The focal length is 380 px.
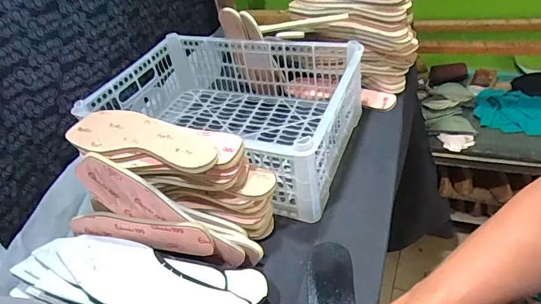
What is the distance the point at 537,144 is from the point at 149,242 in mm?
976

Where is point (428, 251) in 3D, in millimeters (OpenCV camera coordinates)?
(596, 374, 1435)

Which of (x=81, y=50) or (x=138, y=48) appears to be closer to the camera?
(x=81, y=50)

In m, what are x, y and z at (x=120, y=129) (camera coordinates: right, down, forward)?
(-0.211, -0.031, 0.532)

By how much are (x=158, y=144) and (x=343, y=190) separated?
297 millimetres

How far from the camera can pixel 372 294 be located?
482 mm

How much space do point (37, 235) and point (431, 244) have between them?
1.281 meters

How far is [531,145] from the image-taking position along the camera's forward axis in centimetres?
97.4

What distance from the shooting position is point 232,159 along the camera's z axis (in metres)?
0.480

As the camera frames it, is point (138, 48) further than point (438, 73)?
No

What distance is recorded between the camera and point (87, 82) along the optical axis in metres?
0.821

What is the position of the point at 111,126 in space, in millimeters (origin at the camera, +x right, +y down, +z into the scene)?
(-227, -37, 543)

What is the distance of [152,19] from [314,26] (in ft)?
1.586

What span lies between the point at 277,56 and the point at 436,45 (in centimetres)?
45.3

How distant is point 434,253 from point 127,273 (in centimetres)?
127.4

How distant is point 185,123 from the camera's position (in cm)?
81.6

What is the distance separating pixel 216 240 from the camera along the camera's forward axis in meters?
0.492

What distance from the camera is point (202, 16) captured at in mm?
1191

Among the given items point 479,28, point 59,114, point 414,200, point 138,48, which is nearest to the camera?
point 59,114

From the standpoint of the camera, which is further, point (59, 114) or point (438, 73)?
point (438, 73)

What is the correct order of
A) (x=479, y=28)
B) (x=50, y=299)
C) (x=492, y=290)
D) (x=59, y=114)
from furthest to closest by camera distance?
(x=479, y=28) → (x=59, y=114) → (x=50, y=299) → (x=492, y=290)

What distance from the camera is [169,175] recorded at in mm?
513

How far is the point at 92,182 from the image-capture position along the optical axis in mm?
497
